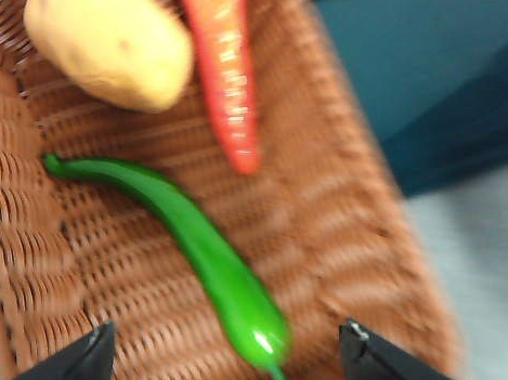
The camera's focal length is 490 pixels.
Give the two-axis move, ignoring depth, that centers the gripper on the round yellow-orange fruit at 107,41. Give it in centimetres. Number only. Count right and up as positive.
Answer: [-6.2, 7.7]
what depth is the glossy green elongated pepper at 190,243 at
Give it in centimetres. Number only.
Answer: 25.8
Along the gripper frame's vertical axis, how far is the orange-red carrot-like vegetable at 226,68 from where the gripper points, in centimetres? Number only. Positive means up.
Answer: 6.4
How much farther forward along the approach axis is the orange-red carrot-like vegetable at 226,68 than the fingertips, in centimetres? Number only.
Answer: 18.4
How far must you still advance to be level with the round yellow-orange fruit at 107,41, in centimetres? Number only.
Answer: 15.7
sideways move needed to align with the glossy green elongated pepper at 190,243, in centimetres? Number only. Count right as positive.
Answer: -2.1
